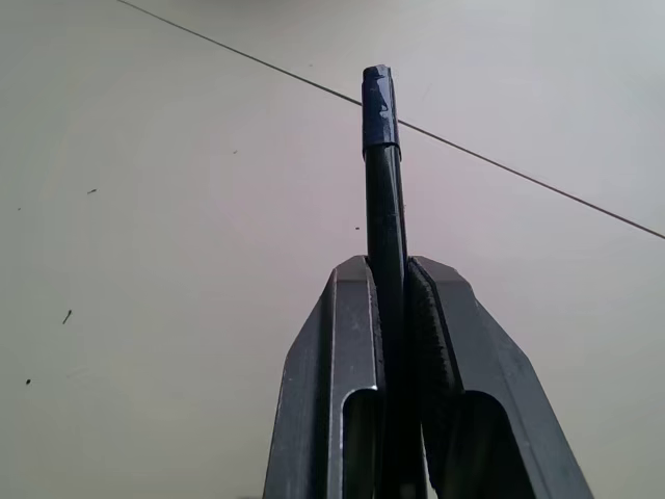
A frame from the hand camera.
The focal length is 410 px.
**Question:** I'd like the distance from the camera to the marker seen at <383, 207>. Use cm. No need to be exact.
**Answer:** 10

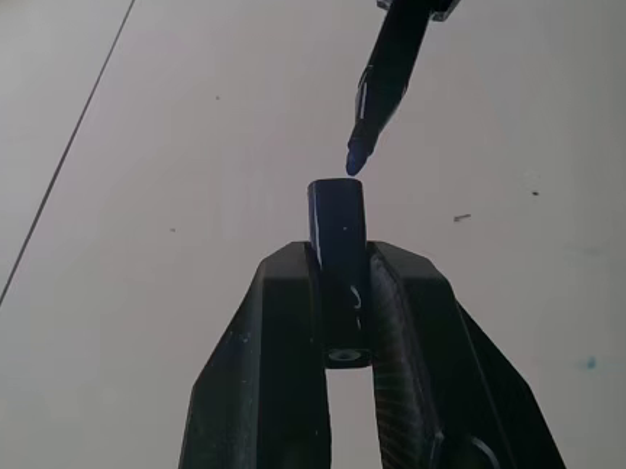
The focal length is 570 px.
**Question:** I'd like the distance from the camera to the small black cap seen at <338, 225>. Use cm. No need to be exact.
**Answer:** 10

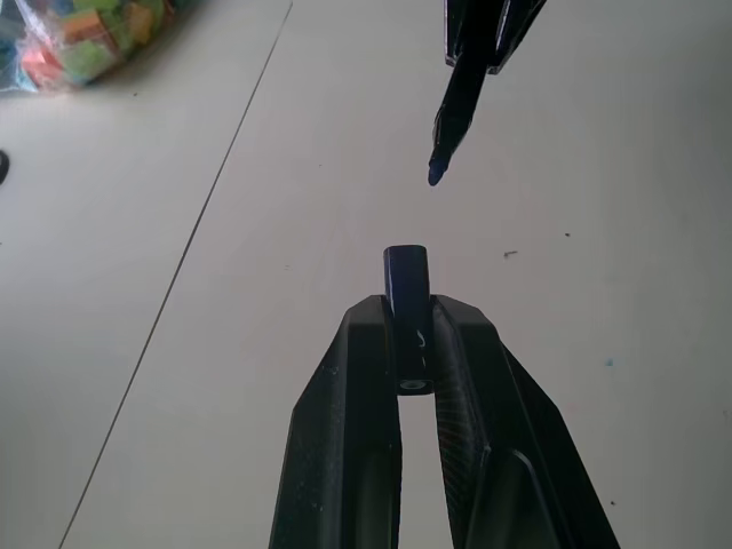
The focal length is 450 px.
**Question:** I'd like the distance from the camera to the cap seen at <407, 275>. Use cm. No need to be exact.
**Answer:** 10

